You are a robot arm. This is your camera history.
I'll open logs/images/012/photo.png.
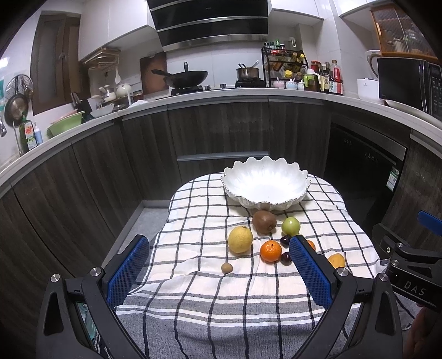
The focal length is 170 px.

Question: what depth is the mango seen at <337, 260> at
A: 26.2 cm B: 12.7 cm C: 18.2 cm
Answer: A

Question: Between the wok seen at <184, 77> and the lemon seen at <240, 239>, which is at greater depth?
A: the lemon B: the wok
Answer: B

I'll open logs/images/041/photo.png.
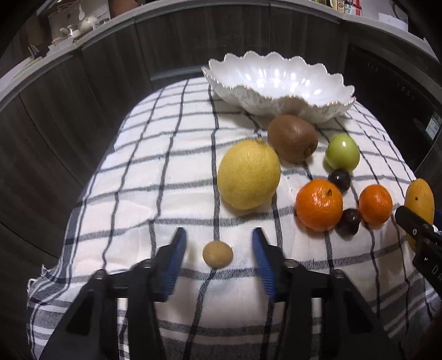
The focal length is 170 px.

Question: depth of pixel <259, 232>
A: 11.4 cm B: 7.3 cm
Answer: A

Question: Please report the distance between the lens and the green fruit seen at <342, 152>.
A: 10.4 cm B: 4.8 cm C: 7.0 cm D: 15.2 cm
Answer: D

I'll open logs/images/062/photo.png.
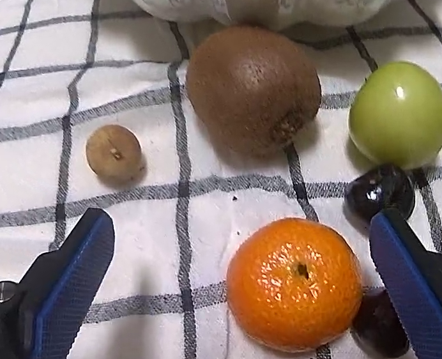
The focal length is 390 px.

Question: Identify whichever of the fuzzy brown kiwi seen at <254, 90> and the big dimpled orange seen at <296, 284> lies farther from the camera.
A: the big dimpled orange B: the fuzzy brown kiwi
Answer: B

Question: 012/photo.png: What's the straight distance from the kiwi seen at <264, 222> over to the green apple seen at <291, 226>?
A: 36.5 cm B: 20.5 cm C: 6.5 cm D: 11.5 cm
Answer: C

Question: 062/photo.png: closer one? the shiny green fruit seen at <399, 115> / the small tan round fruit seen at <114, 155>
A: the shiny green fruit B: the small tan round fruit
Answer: A

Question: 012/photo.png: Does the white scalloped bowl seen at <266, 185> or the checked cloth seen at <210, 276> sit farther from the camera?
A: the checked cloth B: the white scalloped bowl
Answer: B

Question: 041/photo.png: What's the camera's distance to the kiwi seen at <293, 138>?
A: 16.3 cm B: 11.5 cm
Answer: A

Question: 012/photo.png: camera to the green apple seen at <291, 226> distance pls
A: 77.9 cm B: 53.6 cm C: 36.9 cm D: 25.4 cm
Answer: C

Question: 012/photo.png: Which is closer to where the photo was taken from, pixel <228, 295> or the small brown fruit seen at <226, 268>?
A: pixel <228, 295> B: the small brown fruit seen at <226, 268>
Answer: A

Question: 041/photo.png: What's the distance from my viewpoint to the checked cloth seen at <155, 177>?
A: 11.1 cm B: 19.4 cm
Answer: B

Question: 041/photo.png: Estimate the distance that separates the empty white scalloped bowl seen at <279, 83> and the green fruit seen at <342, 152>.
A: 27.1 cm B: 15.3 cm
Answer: A

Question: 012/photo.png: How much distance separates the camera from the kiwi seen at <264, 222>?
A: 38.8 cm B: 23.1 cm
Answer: A

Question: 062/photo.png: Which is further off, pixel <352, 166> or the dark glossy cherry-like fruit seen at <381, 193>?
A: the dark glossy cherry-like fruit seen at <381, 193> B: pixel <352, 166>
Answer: B

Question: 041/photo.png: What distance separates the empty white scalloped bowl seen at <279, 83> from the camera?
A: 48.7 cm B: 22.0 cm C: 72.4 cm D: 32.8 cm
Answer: D

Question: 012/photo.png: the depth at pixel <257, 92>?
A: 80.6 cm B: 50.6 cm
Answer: A

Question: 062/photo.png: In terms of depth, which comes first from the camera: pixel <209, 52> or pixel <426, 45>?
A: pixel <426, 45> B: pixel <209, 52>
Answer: B

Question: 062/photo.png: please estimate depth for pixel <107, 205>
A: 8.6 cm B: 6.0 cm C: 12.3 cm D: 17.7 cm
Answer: D

